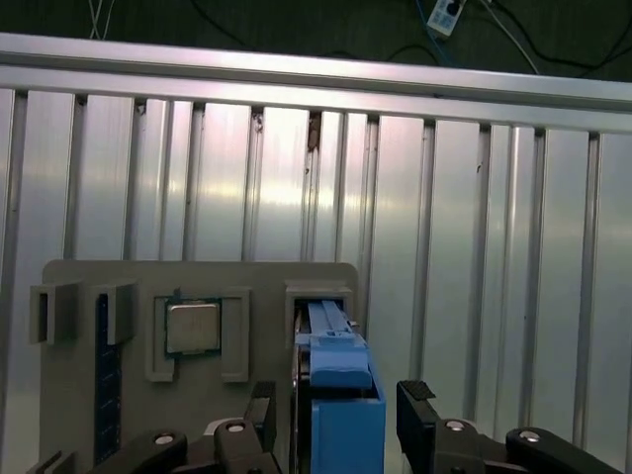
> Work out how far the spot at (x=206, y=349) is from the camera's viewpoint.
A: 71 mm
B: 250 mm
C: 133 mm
B
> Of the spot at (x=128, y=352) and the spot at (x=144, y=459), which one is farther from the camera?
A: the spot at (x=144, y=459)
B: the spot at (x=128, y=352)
B
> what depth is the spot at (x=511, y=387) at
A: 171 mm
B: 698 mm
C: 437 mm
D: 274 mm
D
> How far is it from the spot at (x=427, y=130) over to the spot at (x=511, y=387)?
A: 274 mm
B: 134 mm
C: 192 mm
C
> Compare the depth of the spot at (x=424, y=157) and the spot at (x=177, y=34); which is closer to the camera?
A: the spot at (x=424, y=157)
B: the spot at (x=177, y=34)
A
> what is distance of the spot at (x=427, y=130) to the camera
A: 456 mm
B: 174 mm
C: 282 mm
C
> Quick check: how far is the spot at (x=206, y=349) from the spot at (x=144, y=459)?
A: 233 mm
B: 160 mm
B
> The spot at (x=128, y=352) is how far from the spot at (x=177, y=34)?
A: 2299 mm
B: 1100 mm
B
